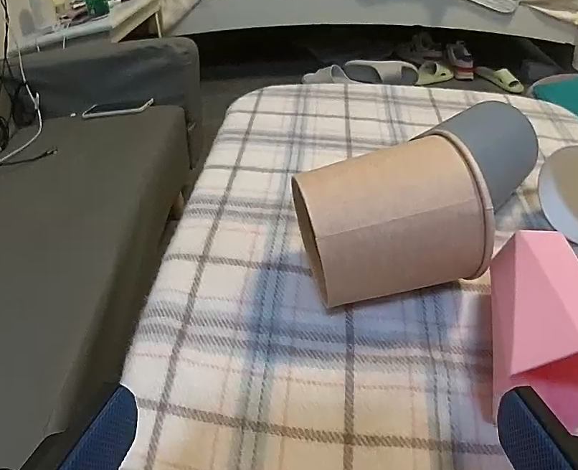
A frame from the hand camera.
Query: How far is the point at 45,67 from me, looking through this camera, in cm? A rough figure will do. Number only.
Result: 91
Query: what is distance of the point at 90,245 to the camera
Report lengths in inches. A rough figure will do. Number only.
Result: 24
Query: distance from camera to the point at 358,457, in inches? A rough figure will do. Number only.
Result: 7
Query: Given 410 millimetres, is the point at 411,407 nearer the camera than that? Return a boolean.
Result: True
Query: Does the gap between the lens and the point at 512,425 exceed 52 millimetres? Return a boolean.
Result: True
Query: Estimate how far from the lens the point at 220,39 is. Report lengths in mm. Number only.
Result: 1881
